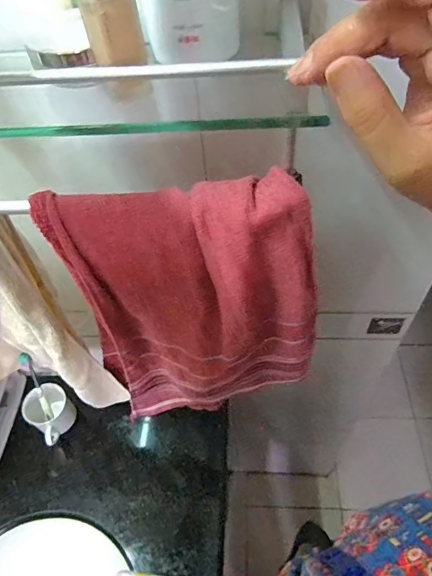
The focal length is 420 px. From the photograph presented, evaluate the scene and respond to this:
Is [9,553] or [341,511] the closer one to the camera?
[9,553]

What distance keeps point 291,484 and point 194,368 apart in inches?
44.81

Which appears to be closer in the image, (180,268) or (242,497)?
(180,268)

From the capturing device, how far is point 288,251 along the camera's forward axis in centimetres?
34.2

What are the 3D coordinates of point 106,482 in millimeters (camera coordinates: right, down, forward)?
(-198, 351, 759)

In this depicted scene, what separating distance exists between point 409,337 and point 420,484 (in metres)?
0.51

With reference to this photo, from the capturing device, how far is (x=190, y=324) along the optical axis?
0.44 meters

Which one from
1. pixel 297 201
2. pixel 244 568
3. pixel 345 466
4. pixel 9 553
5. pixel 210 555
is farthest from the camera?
pixel 345 466

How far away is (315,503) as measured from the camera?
1416mm

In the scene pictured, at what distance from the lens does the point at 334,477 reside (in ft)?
4.77

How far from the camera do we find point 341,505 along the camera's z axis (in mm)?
1417

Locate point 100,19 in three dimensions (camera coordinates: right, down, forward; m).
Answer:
(-0.066, -0.154, 0.240)

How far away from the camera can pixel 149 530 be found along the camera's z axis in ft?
2.31

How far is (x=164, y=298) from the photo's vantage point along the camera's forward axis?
42.6cm

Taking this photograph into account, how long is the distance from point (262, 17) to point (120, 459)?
2.393 ft

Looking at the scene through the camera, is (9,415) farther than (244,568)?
No

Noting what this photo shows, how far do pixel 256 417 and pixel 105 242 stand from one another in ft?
4.01

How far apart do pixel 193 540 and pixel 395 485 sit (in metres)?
1.05

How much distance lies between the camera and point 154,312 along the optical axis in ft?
1.46

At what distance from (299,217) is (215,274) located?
8.8 cm

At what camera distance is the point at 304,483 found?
1432mm

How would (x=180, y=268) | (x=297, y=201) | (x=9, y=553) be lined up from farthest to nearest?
1. (x=9, y=553)
2. (x=180, y=268)
3. (x=297, y=201)

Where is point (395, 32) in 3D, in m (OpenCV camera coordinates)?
(0.075, -0.107, 0.175)
